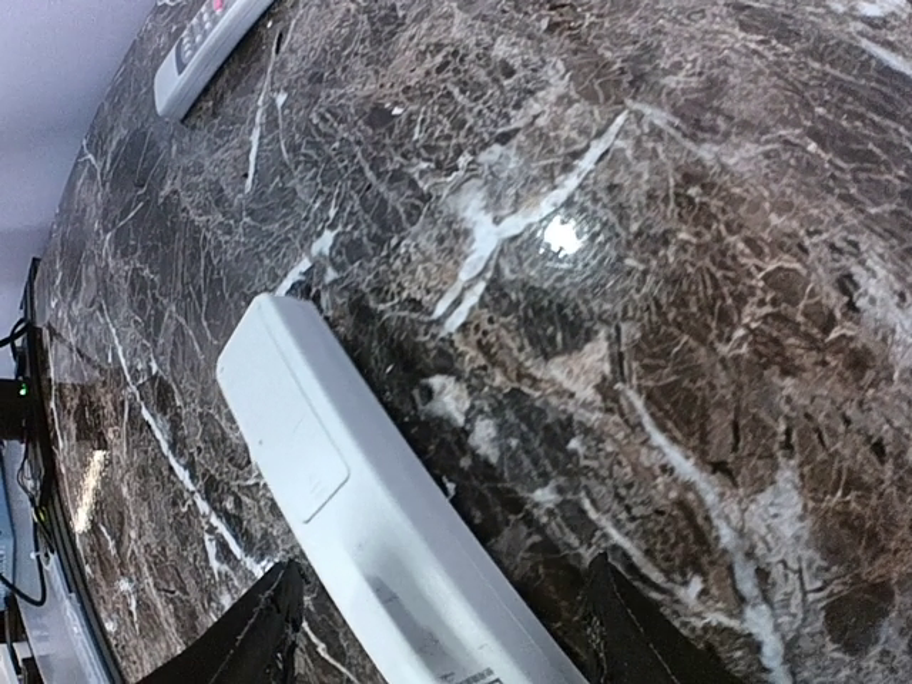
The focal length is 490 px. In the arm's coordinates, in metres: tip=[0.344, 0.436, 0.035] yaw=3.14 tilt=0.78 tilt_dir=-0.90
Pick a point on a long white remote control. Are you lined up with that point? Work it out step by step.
Long white remote control: at (220, 24)
Spot straight below the gripper: (444, 590)
Offset right in the image ≈ -0.131 m
Offset up in the image ≈ 0.225 m
Image right, in the arm's axes = (cos(yaw), sin(yaw)) = (cos(3.14), sin(3.14)) = (-1.000, 0.002)
Image up, in the arm's axes = (-sin(yaw), cos(yaw)) = (-0.002, -1.000)
Move = offset right × image right + offset up × image up = -0.131 × (-1.000, 0.002) + 0.225 × (-0.002, -1.000) = (0.131, -0.225) m
New position = tip + move = (0.344, 0.436) + (0.131, -0.225) = (0.475, 0.211) m
Distance to move = √(0.131² + (-0.225)²) = 0.260 m
Lined up (within 0.02 m)? 0.260 ≥ 0.02, so no
